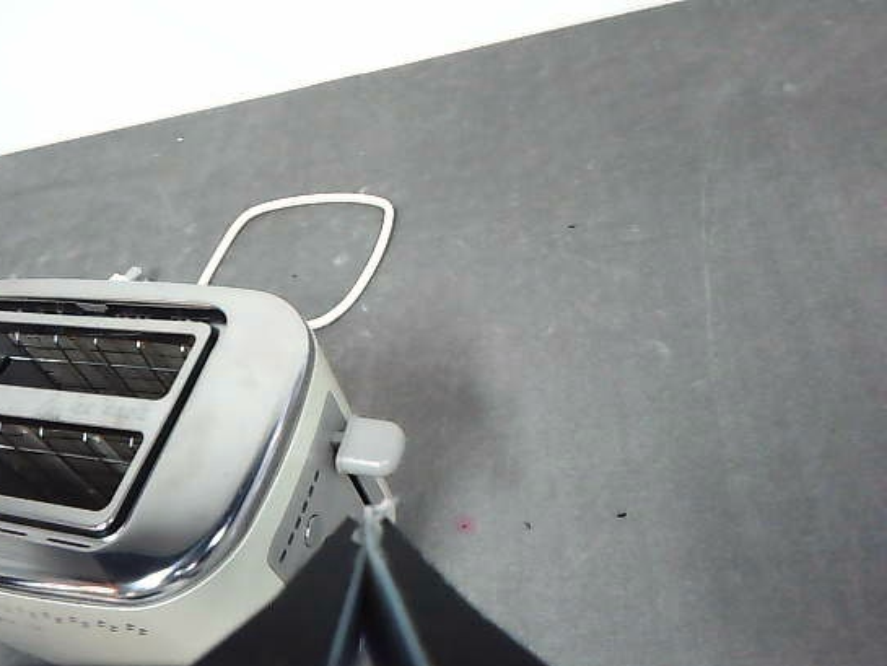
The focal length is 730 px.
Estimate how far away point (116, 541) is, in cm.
26.8
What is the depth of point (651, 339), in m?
0.48
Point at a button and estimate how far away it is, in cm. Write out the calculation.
Location: (370, 445)
Edges: (341, 443), (402, 453)
Size in pixels = √((402 - 341)² + (453 - 443)²) = 62 px
Actual size ≈ 2.8 cm
Distance = focal length × actual size / size in pixels = 730 × 2.8 / 62 = 33.0 cm
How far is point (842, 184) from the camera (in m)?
0.51
